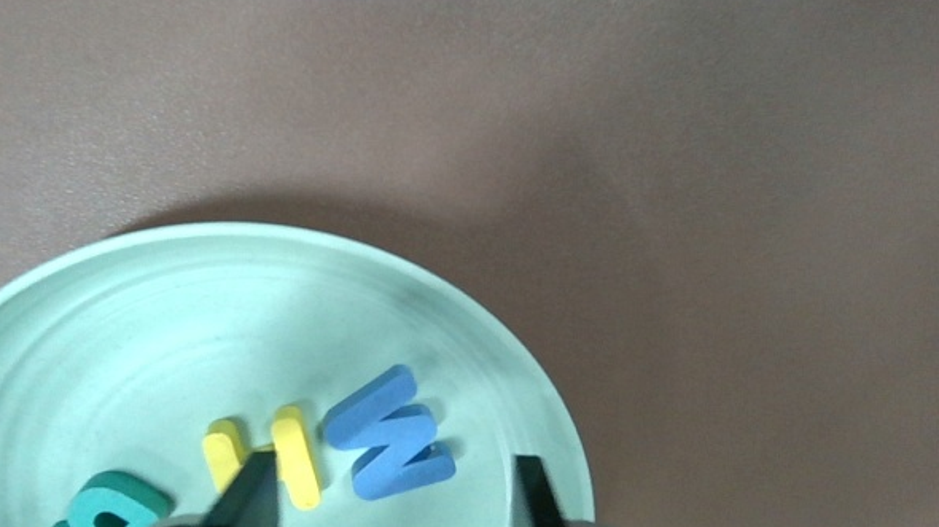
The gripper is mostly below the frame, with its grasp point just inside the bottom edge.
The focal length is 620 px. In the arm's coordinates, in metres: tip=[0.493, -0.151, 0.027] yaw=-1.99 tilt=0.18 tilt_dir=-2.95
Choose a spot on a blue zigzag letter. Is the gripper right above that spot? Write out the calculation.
Blue zigzag letter: pixel (403, 460)
Spot straight below the gripper: (392, 454)
Offset right in the picture ≈ 0.003 m
Offset up in the picture ≈ -0.002 m
Picture right, in the arm's axes = (cos(yaw), sin(yaw)) = (cos(-1.99), sin(-1.99)) = (-0.407, -0.913)
Picture up, in the arm's axes = (-sin(yaw), cos(yaw)) = (0.913, -0.407)
Move = offset right · picture right + offset up · picture up = 0.003 · (-0.407, -0.913) + (-0.002) · (0.913, -0.407) = (-0.003, -0.002) m
Target = tip + move = (0.493, -0.151) + (-0.003, -0.002) = (0.490, -0.153) m
Length of the move = √((-0.003)² + (-0.002)²) = 0.004 m
Lined up (within 0.02 m)? 0.004 < 0.02, so yes
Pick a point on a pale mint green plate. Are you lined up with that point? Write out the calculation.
Pale mint green plate: pixel (102, 362)
Spot straight below the gripper: (392, 454)
Offset right in the picture ≈ -0.084 m
Offset up in the picture ≈ 0.033 m
Picture right, in the arm's axes = (cos(yaw), sin(yaw)) = (cos(-1.99), sin(-1.99)) = (-0.407, -0.913)
Picture up, in the arm's axes = (-sin(yaw), cos(yaw)) = (0.913, -0.407)
Move = offset right · picture right + offset up · picture up = -0.084 · (-0.407, -0.913) + 0.033 · (0.913, -0.407) = (0.064, 0.063) m
Target = tip + move = (0.493, -0.151) + (0.064, 0.063) = (0.557, -0.088) m
Length of the move = √(0.064² + 0.063²) = 0.090 m
Lined up (within 0.02 m)? 0.090 ≥ 0.02, so no
